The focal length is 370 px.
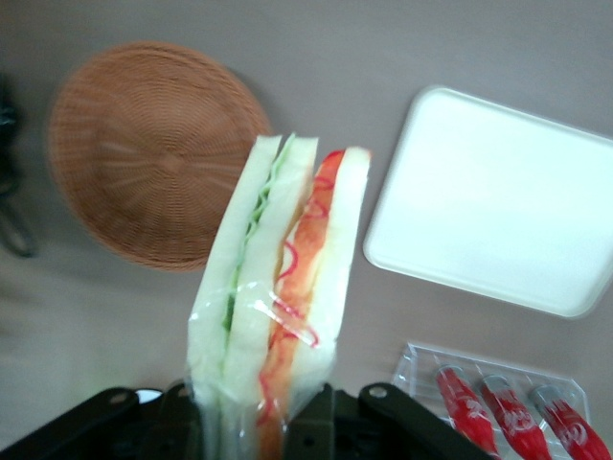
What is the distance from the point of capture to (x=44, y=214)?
55.8 cm

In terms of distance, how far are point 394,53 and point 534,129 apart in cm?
21.9

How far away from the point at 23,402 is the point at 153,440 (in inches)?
32.40

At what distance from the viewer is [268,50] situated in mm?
475

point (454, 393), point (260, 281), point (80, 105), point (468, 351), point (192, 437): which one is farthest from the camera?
point (468, 351)

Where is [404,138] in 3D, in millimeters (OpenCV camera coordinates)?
(131, -132, 509)

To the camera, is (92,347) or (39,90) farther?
(92,347)

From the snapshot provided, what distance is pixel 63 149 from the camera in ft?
1.56

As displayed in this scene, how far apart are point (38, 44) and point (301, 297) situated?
56.5 cm

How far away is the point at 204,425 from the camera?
10.7 cm

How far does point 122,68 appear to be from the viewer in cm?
45.3

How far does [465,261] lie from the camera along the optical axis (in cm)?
57.1

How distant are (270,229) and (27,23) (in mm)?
550

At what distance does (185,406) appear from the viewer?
0.346 feet

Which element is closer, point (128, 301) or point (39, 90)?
point (39, 90)

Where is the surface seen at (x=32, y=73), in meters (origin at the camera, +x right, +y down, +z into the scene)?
(-0.367, -0.214, 0.490)

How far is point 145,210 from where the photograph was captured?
21.38 inches

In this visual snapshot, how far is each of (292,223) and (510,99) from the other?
48.1cm

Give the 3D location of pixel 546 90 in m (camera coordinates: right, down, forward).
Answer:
(0.312, -0.190, 0.485)

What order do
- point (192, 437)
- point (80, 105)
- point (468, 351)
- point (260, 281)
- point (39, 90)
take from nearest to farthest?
point (192, 437) → point (260, 281) → point (80, 105) → point (39, 90) → point (468, 351)

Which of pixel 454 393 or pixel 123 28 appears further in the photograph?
pixel 454 393

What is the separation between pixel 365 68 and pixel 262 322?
0.45m

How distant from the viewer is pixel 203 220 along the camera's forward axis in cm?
54.2
